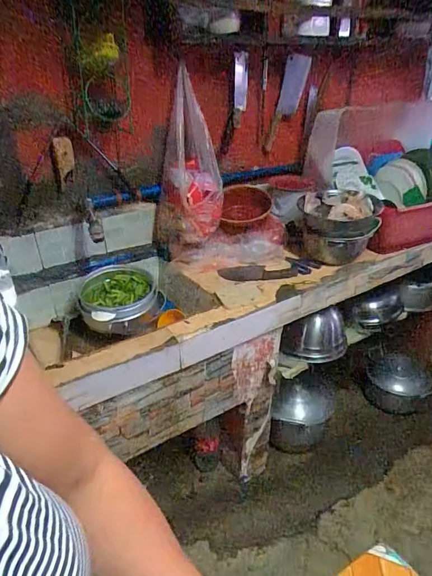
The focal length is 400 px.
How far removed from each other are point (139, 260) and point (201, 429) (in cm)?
64.3

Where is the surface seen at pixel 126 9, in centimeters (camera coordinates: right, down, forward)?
(-21.7, -67.7, 97.5)

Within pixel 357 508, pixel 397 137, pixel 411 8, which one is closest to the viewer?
pixel 357 508

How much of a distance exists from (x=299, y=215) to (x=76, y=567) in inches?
54.31

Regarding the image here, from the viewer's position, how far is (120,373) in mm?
954

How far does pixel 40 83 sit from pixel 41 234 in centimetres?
41.5

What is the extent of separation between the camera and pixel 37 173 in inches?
45.07

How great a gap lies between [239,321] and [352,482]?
36.95 inches

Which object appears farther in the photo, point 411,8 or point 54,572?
point 411,8

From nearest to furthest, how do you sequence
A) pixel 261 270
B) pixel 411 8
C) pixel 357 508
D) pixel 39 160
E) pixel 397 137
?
pixel 39 160, pixel 261 270, pixel 357 508, pixel 411 8, pixel 397 137

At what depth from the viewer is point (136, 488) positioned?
0.406 metres

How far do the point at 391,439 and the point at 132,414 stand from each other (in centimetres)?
123.3

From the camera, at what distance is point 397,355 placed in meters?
1.886

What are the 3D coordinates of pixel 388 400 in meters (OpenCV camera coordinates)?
(0.781, 0.508, 1.814)

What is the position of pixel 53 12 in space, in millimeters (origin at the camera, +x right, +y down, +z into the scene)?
(-360, -612, 889)

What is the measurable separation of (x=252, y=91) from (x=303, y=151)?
314mm

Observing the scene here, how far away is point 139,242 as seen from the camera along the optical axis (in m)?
1.342

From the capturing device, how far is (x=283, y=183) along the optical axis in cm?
153.1

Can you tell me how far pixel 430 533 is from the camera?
1.374 m

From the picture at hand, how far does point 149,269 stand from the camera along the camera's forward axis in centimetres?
129.0

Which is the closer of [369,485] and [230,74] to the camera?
[230,74]

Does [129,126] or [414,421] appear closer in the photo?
[129,126]

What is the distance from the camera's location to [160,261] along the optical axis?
4.386ft
